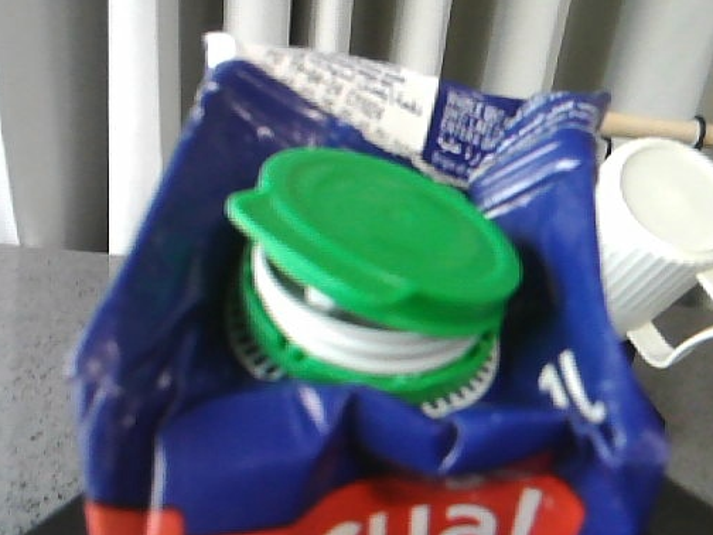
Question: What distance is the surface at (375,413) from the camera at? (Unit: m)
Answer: ~0.062 m

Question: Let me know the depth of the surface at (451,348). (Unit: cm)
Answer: ~7.2 cm

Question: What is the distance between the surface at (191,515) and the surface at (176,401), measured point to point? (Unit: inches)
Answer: ~0.4 in

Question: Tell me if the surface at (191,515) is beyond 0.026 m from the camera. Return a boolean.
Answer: True

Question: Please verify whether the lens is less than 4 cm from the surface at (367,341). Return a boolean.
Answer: False

